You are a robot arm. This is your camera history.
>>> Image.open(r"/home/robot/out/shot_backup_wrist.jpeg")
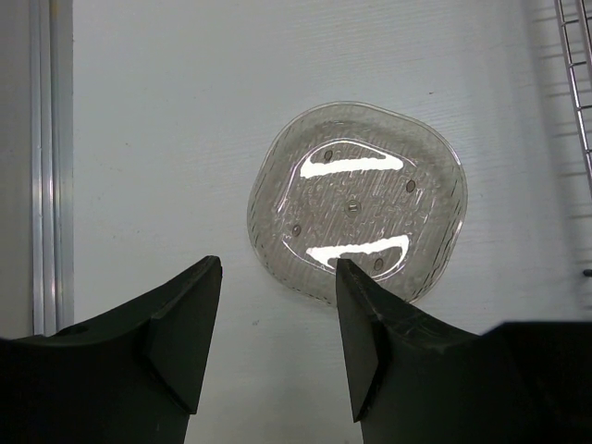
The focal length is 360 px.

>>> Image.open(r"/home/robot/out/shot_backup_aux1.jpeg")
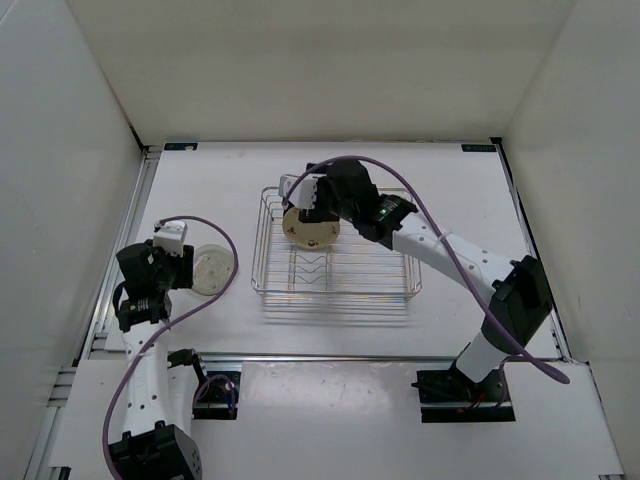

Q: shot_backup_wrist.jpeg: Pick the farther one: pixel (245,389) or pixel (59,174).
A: pixel (59,174)
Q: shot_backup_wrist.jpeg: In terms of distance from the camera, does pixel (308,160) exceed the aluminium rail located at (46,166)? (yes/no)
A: No
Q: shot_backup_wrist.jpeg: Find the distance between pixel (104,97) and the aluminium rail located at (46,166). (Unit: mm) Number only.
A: 91
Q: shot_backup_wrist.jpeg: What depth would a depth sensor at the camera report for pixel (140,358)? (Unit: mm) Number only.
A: 75
